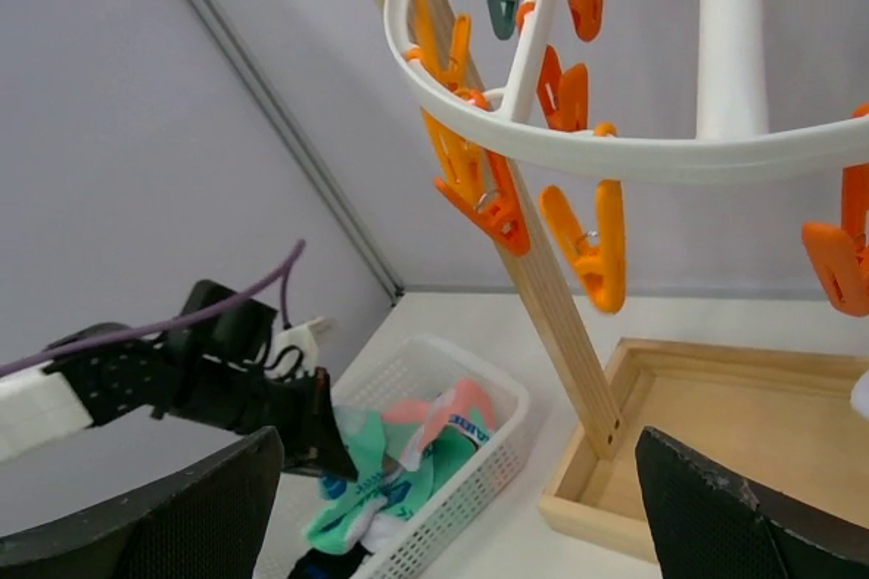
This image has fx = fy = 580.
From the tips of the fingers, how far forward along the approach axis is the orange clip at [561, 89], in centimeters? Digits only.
20.5
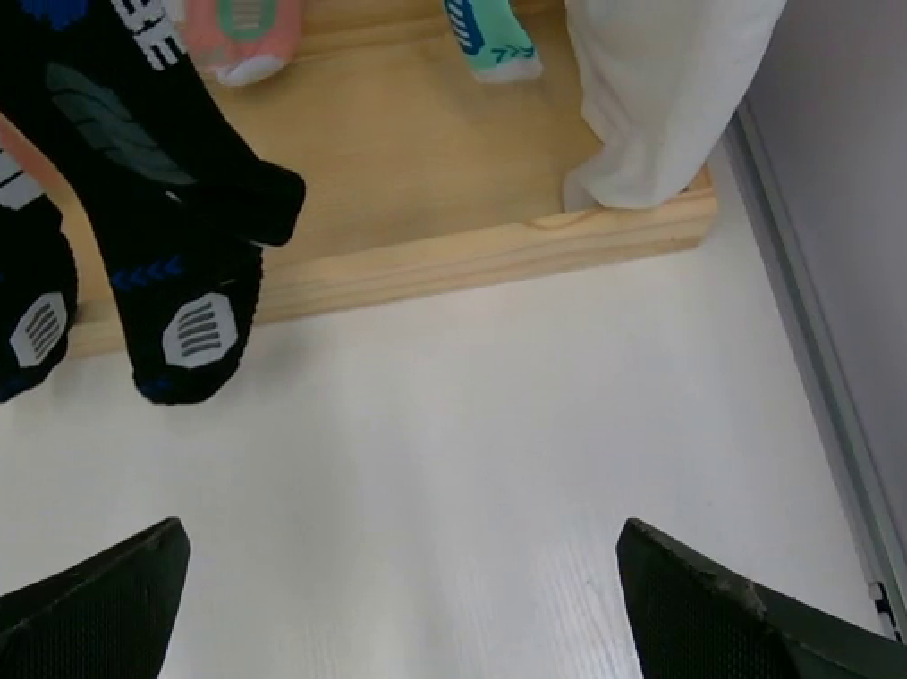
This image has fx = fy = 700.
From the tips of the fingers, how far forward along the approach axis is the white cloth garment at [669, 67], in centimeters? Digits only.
27.7
